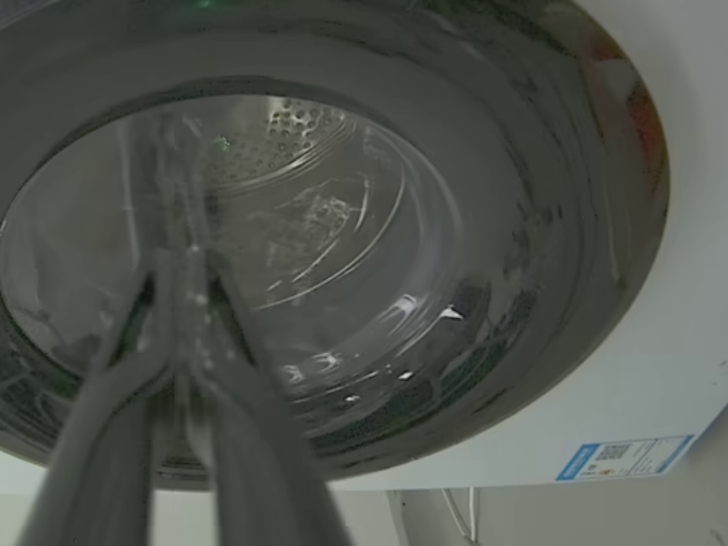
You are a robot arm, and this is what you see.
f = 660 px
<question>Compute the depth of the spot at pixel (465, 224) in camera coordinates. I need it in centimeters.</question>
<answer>42.8 cm.</answer>
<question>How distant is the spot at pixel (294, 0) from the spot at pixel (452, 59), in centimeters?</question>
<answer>8.4 cm.</answer>
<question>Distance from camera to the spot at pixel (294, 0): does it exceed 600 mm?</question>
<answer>No.</answer>
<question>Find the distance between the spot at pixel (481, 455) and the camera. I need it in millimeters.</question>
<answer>672 mm.</answer>
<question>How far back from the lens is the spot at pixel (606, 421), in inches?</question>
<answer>27.0 in.</answer>
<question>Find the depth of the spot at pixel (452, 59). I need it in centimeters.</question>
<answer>32.0 cm.</answer>
